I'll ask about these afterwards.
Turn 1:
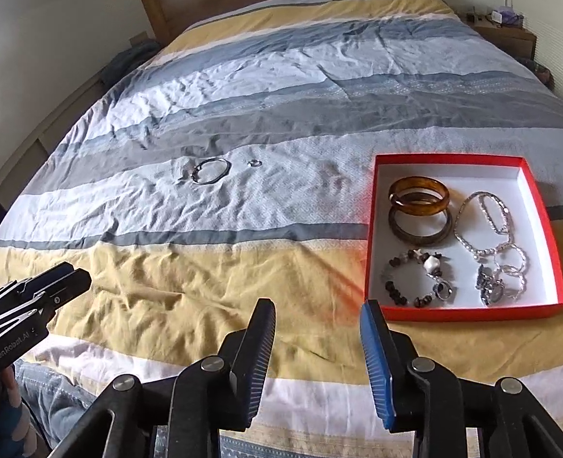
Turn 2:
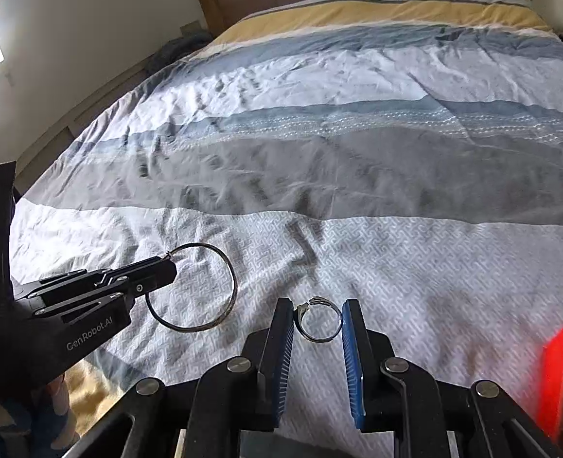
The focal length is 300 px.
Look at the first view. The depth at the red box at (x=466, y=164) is three hundred twenty-four millimetres.
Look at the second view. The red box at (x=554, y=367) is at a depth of ninety-nine millimetres.
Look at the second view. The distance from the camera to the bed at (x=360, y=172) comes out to two hundred eighty-nine millimetres.
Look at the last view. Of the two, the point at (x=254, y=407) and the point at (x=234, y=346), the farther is the point at (x=234, y=346).
